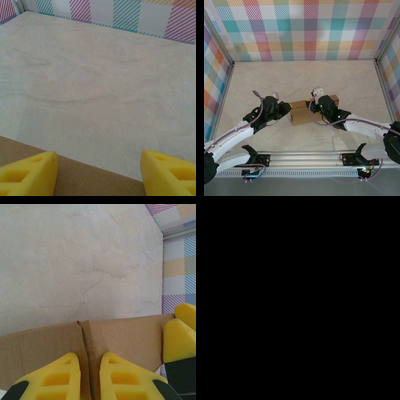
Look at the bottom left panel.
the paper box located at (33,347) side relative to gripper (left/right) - left
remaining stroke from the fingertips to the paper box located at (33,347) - 1 inch
